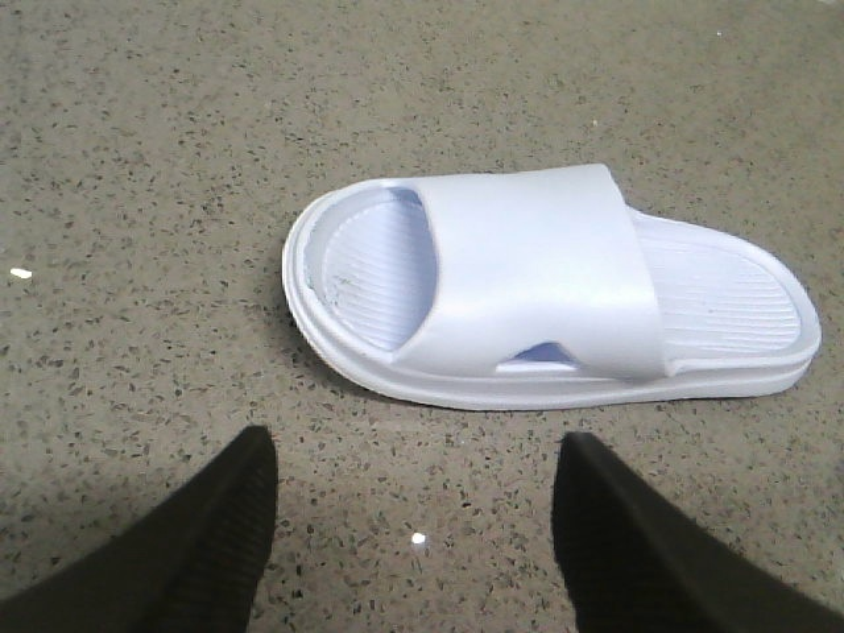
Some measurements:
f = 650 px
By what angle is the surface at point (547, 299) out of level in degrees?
15
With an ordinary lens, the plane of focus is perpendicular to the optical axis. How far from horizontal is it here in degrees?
37
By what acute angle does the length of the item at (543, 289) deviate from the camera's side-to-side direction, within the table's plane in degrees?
6
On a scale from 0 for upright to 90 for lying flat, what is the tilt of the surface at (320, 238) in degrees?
44
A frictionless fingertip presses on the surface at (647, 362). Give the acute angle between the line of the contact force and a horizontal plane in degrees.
12
